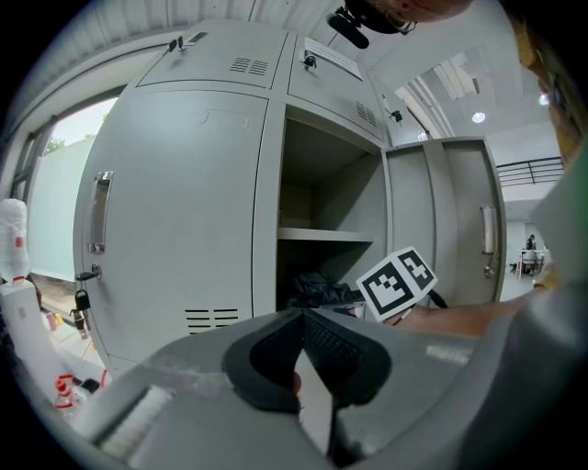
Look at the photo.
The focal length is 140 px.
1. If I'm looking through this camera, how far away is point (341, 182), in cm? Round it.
approximately 45 cm
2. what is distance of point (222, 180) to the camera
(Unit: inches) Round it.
approximately 6 in
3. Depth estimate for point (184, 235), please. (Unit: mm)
approximately 133 mm
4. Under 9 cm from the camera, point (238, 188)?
no
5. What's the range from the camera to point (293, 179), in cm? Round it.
approximately 54 cm
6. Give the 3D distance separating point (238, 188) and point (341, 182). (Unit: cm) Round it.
approximately 39 cm
